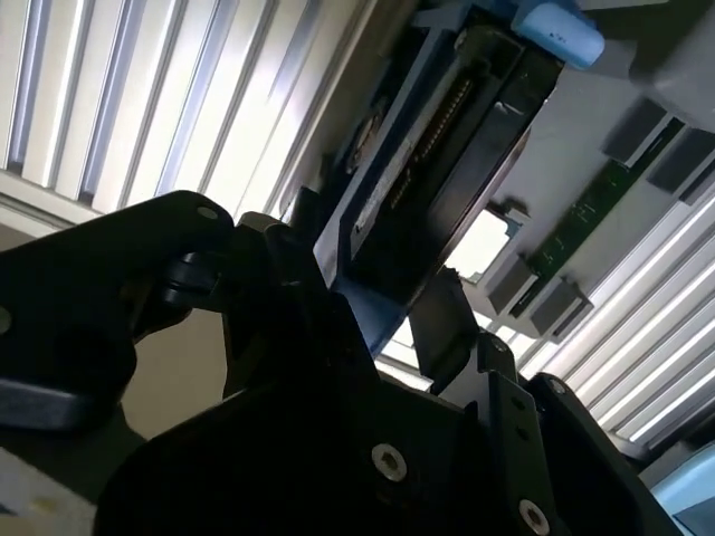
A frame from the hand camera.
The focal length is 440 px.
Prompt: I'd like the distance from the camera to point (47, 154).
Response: Around 25.7cm.

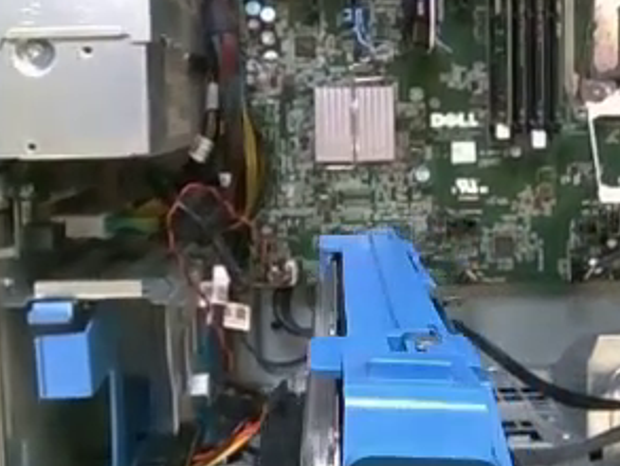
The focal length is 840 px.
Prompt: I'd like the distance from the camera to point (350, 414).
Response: Around 10.6cm.

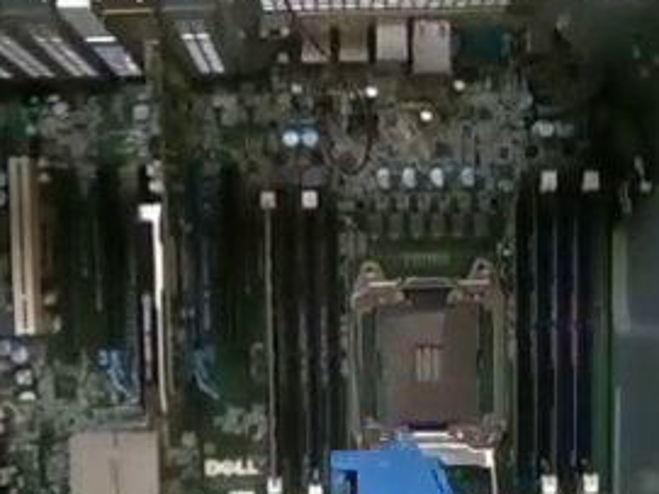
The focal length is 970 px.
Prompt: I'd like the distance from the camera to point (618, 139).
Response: Around 48.0cm.

